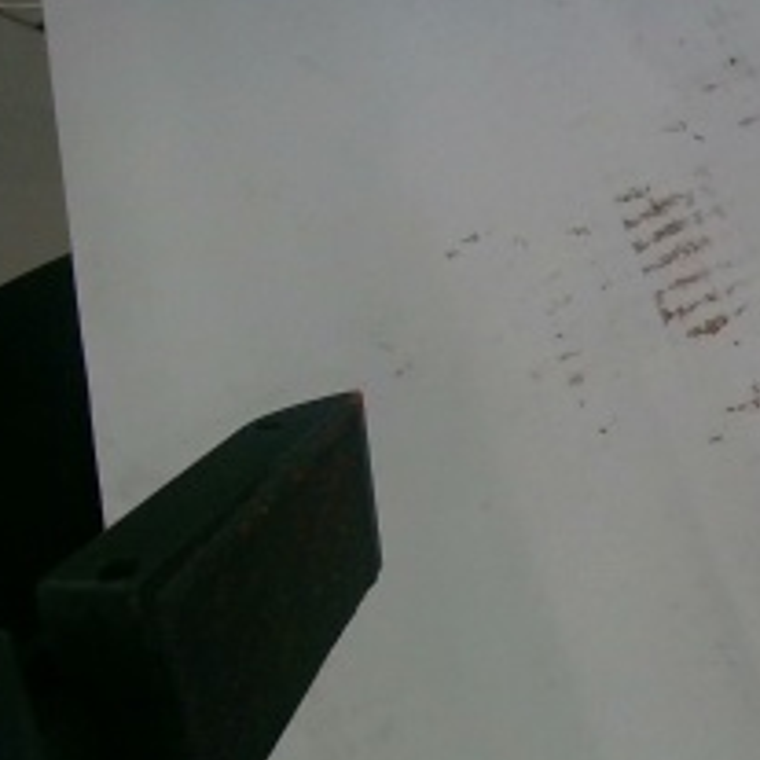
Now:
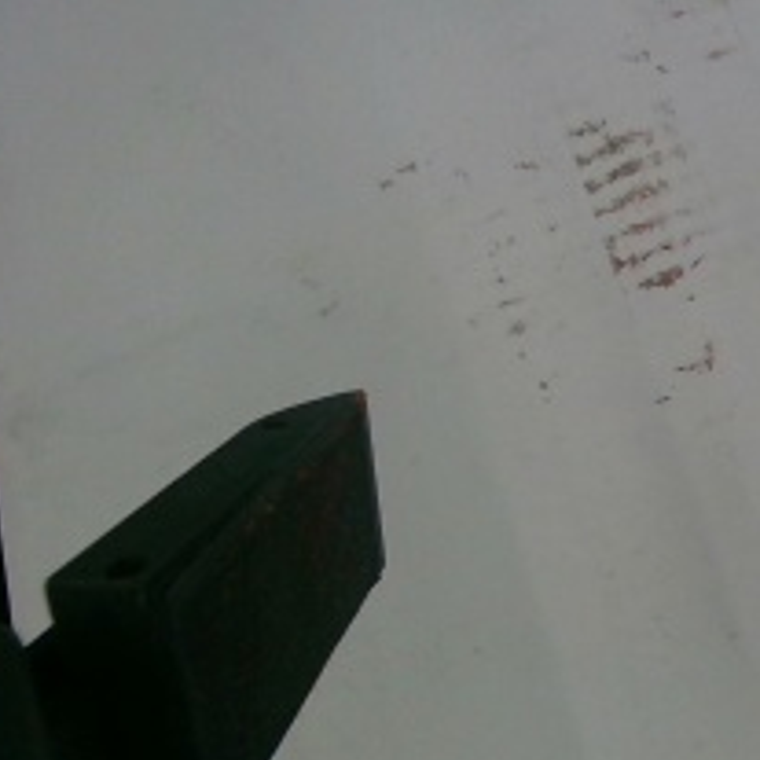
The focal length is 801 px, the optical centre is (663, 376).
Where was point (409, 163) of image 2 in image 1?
[472, 234]
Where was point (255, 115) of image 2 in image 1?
[333, 199]
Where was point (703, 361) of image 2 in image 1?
[751, 401]
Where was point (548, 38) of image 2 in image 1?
[593, 116]
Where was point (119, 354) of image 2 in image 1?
[216, 418]
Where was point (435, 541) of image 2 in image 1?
[507, 580]
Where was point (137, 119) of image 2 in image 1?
[230, 208]
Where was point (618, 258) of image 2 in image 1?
[667, 310]
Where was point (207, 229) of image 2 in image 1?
[293, 302]
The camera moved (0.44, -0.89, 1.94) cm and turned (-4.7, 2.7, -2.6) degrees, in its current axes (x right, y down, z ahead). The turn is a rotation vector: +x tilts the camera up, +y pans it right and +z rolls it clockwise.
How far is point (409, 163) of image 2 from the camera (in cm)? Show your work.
In image 1: (472, 234)
Lens distortion: small
Corrected for the turn = (472, 234) rotated by (4.7, -2.7, 2.6) degrees = (436, 153)
Disparity in x = 436 - 409 = 27 px
Pixels from centre = 436 - 663 = -227 px
Depth = (focal length * move right - pixels from centre * move ahead) / disparity = (801 * 0.44 - (-227) * 1.94) / 27 = (352.44 - (-440.38)) / 27 = 792.82 / 27 = 29.4 cm
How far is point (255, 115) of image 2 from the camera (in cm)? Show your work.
In image 1: (333, 199)
Lens distortion: small
Corrected for the turn = (333, 199) rotated by (4.7, -2.7, 2.6) degrees = (290, 108)
Disparity in x = 290 - 255 = 35 px
Pixels from centre = 290 - 663 = -373 px
Depth = (focal length * move right - pixels from centre * move ahead) / disparity = (801 * 0.44 - (-373) * 1.94) / 35 = (352.44 - (-723.62)) / 35 = 1076.06 / 35 = 30.7 cm
